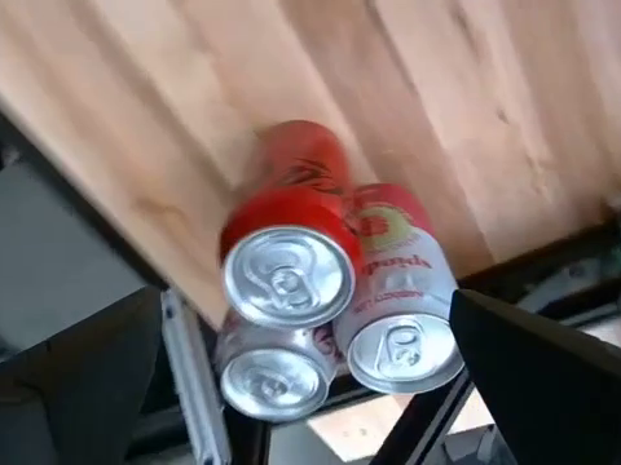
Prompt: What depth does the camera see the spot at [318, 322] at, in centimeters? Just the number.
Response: 17.1

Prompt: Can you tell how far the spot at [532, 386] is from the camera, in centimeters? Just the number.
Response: 8.2

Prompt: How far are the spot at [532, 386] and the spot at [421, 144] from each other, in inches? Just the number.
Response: 8.0

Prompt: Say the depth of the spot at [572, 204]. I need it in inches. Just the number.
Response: 11.3

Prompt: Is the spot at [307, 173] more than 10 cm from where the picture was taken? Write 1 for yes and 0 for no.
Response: 1

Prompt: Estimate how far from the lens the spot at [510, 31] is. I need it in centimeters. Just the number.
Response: 23.3

